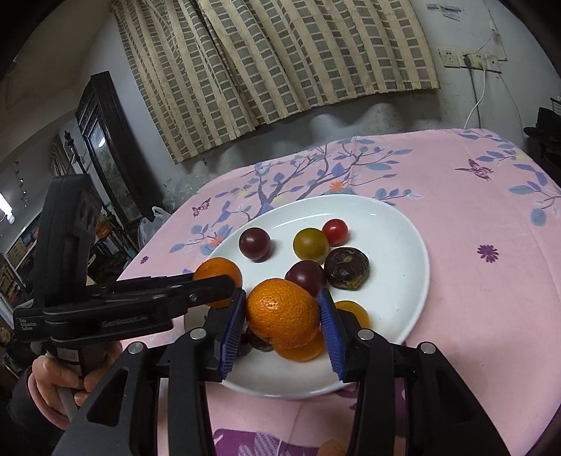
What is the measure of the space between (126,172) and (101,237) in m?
1.635

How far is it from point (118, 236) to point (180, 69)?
183.8 cm

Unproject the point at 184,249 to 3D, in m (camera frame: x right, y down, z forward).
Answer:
(-0.191, 0.022, 0.393)

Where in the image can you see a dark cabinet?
(105,140)

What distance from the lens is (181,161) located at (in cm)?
115.4

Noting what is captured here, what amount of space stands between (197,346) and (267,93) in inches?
34.36

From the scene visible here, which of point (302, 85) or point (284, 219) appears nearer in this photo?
point (284, 219)

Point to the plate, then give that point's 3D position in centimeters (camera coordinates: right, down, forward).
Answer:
(396, 246), at (11.4, 0.7, 19.4)

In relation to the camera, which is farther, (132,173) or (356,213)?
(132,173)

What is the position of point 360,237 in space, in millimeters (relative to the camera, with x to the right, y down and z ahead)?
(88, -1, 233)

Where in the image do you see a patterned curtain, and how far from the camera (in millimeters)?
(281, 63), 639 millimeters

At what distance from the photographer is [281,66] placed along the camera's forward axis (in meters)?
0.641

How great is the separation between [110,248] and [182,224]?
9.950 ft

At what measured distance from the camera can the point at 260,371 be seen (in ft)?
0.503

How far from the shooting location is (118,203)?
4.736 feet

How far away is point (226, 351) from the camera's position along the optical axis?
0.074 metres

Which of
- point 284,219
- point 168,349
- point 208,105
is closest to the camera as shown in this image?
point 168,349

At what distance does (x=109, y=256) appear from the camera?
105.04 inches

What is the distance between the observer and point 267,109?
28.92 inches

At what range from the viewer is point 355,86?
0.658 m
